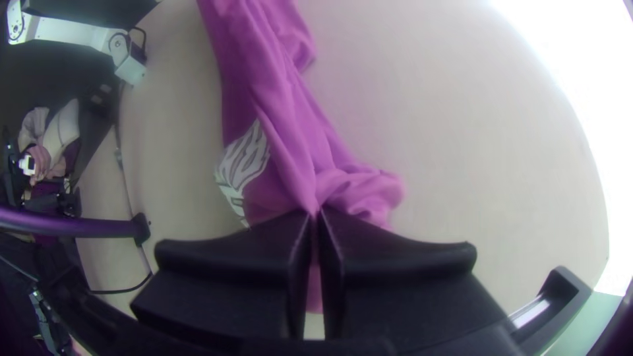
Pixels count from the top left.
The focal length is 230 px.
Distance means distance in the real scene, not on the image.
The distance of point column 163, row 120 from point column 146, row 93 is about 107mm.
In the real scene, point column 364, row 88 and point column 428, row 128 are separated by 90mm, point to point.
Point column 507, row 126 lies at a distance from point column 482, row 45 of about 131mm.
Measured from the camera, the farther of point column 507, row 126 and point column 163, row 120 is point column 163, row 120.
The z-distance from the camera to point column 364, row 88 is 260mm.
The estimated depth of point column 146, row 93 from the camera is 339mm.
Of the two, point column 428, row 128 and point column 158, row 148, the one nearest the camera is point column 428, row 128.
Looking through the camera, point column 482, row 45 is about 245mm away.
